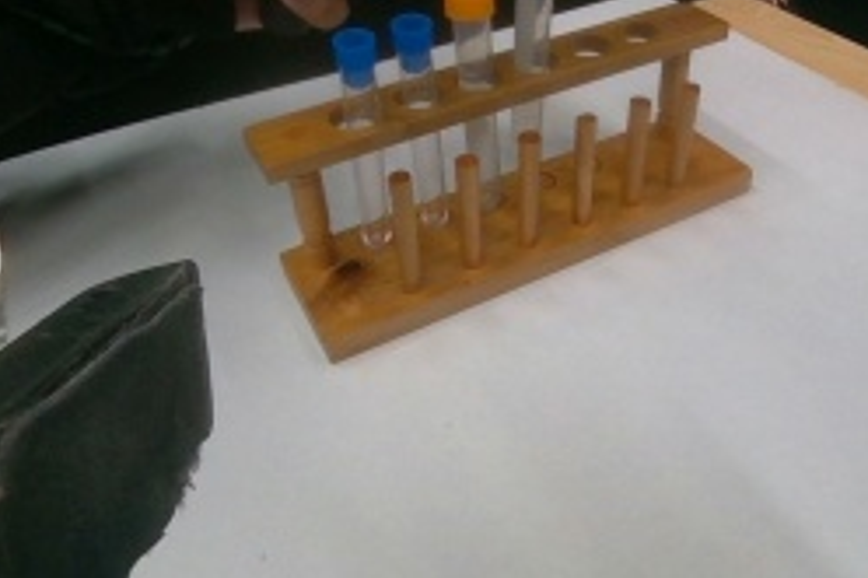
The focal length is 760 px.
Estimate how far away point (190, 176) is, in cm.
44.5
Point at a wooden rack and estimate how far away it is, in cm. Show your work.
Location: (589, 197)
Endpoints: (301, 240), (695, 116)
Apparent span = √((695 - 301)² + (240 - 116)²) = 413 px
Physical span ≈ 19.7 cm
Depth = focal length × physical span / apparent span = 760 × 19.7 / 413 = 36.3 cm
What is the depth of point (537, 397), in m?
0.31
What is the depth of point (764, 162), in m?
0.43
